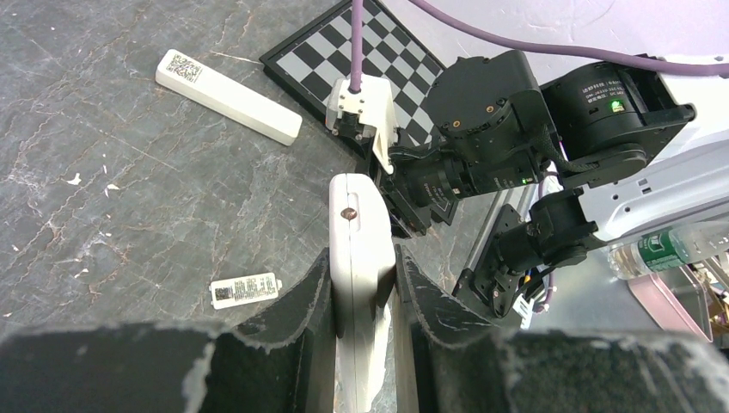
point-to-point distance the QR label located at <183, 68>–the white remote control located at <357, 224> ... 343mm
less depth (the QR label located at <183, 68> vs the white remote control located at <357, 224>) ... the white remote control
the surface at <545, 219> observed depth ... 465mm
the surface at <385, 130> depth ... 308mm
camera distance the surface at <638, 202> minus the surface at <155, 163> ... 61mm
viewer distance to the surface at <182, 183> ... 342mm
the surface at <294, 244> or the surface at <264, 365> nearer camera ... the surface at <264, 365>
